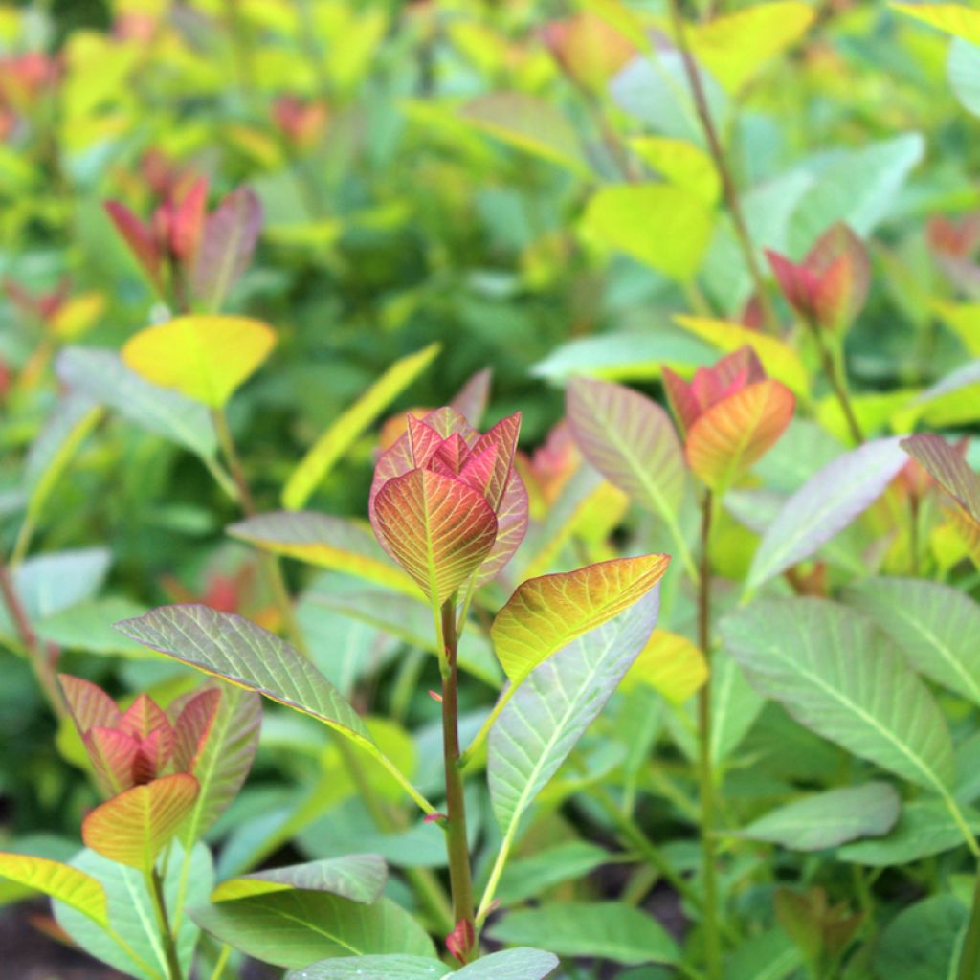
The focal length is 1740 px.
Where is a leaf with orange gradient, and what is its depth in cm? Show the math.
Pixel: (568, 608)
Edge pixels: (494, 649), (666, 555)
Apparent size = √((666 - 494)² + (649 - 555)²) = 196 px
True size ≈ 5.1 cm
Depth = focal length × true size / apparent size = 1740 × 5.1 / 196 = 45.3 cm
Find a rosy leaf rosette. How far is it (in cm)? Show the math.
Pixel: (449, 501)
Edge pixels: (439, 604), (456, 412)
Apparent size = √((456 - 439)² + (604 - 412)²) = 193 px
True size ≈ 5.0 cm
Depth = focal length × true size / apparent size = 1740 × 5.0 / 193 = 45.1 cm
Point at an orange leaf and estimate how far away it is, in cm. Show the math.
Pixel: (140, 820)
Edge pixels: (93, 850), (197, 784)
Apparent size = √((197 - 93)² + (850 - 784)²) = 123 px
True size ≈ 3.4 cm
Depth = focal length × true size / apparent size = 1740 × 3.4 / 123 = 48.1 cm
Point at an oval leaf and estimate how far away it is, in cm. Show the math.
Pixel: (201, 355)
Edge pixels: (122, 359), (274, 345)
Apparent size = √((274 - 122)² + (359 - 345)²) = 153 px
True size ≈ 5.6 cm
Depth = focal length × true size / apparent size = 1740 × 5.6 / 153 = 63.7 cm
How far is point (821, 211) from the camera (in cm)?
75.4
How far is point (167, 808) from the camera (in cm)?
48.4
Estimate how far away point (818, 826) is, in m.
0.551
